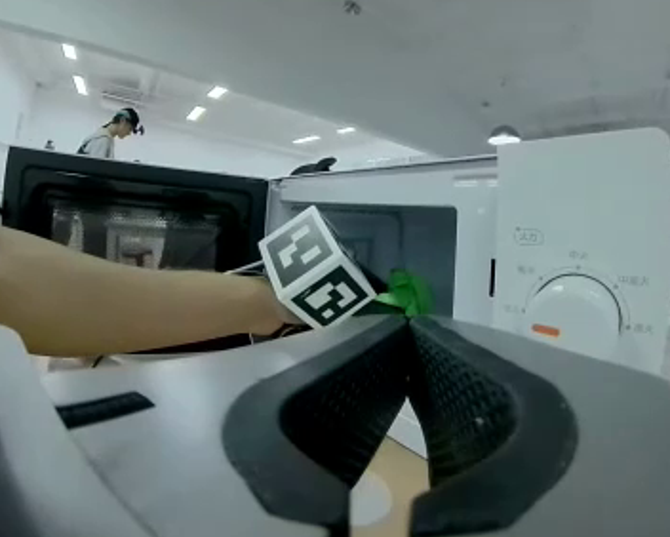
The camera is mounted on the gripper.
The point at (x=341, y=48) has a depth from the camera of 10.4 feet.
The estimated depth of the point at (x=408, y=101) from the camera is 13.4 feet.
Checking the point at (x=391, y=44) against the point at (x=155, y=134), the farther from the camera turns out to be the point at (x=155, y=134).
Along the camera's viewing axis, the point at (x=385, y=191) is 0.8 feet out.
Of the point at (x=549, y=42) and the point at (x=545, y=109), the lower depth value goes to the point at (x=549, y=42).
